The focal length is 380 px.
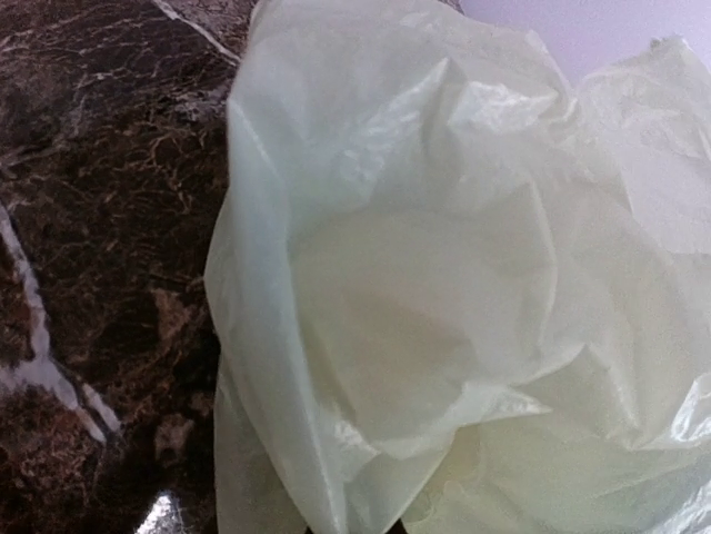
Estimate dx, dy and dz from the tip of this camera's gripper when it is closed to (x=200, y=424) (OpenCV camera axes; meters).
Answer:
(-0.046, -0.007, 0.010)

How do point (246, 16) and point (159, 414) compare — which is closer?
point (159, 414)

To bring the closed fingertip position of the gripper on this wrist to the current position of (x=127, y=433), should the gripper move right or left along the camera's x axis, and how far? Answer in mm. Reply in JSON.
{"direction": "left", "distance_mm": 61}

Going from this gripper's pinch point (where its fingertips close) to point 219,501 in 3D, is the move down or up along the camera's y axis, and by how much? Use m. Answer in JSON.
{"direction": "down", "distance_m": 0.020}

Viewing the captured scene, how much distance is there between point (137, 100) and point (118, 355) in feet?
0.242

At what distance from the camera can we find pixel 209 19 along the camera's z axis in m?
0.117

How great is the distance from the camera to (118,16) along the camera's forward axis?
8.7 cm

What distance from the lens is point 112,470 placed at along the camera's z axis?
0.078 metres

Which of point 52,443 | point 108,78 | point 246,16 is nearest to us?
point 52,443

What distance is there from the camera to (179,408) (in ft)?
0.321

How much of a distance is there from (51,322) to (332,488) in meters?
0.077

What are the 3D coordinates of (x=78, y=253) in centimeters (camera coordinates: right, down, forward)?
(-6.8, -0.4, 8.0)

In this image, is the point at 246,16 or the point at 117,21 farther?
the point at 246,16

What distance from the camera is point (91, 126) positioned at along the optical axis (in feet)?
0.274

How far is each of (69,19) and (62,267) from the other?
7.4 cm

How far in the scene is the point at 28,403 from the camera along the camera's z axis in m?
0.064

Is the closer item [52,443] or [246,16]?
[52,443]

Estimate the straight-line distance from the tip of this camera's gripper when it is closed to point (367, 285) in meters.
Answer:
0.050

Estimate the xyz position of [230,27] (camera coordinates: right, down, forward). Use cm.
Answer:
(-4.6, -9.5, 12.5)

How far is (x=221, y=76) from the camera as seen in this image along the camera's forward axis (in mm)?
121

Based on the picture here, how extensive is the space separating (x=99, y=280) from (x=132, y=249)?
1.3 cm

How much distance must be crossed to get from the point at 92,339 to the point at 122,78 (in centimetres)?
7.5

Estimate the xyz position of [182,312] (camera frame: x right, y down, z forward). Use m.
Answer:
(-0.047, 0.013, 0.104)

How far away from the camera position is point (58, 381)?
0.072m

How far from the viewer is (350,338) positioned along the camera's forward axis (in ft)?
0.279

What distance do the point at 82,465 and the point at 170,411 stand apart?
3.1 centimetres

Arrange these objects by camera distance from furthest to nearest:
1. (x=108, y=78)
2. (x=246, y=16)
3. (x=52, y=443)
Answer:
(x=246, y=16) → (x=108, y=78) → (x=52, y=443)
